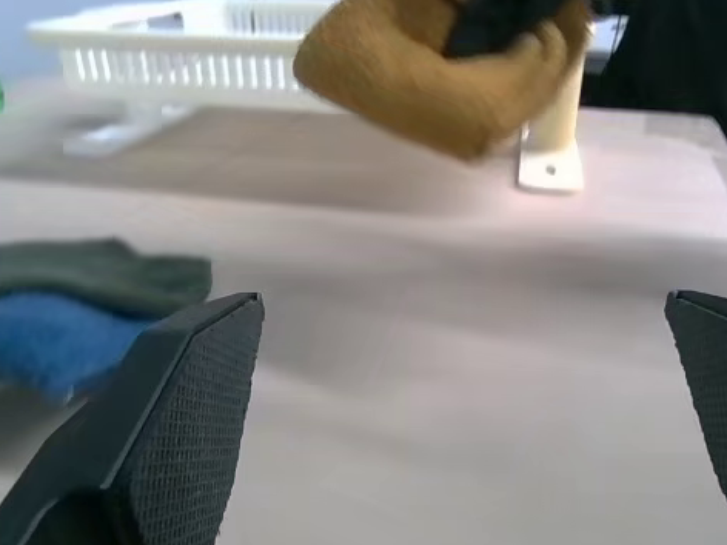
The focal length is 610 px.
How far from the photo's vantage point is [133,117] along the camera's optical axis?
0.580m

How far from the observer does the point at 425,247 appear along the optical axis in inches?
13.79

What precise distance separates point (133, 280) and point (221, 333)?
23.3cm

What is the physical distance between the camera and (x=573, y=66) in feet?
0.770

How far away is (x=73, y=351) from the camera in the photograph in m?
0.233

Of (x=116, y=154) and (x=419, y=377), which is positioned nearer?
(x=419, y=377)

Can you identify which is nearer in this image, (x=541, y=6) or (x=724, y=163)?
(x=541, y=6)

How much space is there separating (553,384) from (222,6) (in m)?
0.569

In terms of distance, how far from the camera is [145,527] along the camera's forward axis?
6.3cm

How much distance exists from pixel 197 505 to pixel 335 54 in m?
0.177

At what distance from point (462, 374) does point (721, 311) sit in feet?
0.528

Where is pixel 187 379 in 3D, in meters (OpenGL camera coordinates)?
(-0.021, -0.013, -0.074)

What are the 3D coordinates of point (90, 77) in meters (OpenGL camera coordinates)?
(-0.198, 0.142, -0.456)

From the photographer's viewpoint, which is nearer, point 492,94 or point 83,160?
point 492,94

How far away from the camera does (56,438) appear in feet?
0.213

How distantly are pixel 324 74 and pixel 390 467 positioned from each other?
0.456ft

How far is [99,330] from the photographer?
259mm

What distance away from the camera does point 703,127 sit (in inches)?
21.69

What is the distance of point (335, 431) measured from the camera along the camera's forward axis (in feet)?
0.716

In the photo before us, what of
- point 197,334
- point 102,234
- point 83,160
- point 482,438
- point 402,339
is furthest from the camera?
point 83,160

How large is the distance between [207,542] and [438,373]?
0.565ft

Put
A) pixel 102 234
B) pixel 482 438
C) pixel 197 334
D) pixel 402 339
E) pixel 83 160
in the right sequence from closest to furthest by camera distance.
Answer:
pixel 197 334 → pixel 482 438 → pixel 402 339 → pixel 102 234 → pixel 83 160

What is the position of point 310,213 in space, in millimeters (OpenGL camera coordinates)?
(-34, 39, -406)
